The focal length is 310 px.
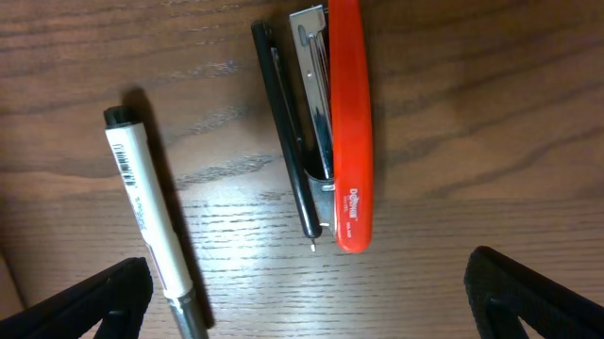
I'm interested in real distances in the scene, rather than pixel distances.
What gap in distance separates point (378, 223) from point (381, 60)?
0.253ft

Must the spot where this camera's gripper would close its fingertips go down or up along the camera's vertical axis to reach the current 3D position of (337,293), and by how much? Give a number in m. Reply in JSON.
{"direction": "down", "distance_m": 0.034}

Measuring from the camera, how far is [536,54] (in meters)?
0.12

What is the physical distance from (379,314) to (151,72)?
0.17 m

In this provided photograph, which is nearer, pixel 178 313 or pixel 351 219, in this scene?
pixel 351 219

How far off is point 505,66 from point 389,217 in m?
0.08

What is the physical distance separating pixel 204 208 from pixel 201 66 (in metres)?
0.07

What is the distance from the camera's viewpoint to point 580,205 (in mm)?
140

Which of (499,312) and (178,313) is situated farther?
(178,313)

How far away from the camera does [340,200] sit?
0.13m

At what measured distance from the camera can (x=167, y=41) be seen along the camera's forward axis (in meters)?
0.14

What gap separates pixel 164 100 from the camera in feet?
0.47

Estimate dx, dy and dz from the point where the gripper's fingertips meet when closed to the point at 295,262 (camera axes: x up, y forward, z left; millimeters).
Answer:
(-16, 70, 2)

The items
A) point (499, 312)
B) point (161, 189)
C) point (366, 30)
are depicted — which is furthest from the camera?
point (161, 189)

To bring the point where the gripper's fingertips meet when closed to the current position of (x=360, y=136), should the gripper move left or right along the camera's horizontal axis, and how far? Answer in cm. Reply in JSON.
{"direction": "right", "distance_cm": 2.4}

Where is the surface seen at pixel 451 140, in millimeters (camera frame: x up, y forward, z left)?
(12, 136, -68)

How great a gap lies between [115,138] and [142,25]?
2.02 inches

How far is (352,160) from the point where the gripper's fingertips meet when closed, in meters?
0.05

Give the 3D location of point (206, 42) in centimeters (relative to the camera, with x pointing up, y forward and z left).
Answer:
(5.5, 13.3, 4.1)

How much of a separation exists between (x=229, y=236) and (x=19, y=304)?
0.15 metres

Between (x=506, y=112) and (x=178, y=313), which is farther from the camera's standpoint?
(x=178, y=313)

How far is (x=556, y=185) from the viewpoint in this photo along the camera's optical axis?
0.14 m

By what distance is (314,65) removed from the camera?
0.381ft

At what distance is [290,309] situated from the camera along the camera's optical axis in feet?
0.57

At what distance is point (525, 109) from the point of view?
12.9 centimetres

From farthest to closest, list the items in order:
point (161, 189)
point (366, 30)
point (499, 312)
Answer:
point (161, 189) → point (366, 30) → point (499, 312)

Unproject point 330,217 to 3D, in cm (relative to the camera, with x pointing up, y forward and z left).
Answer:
(-2.2, 13.3, -1.4)
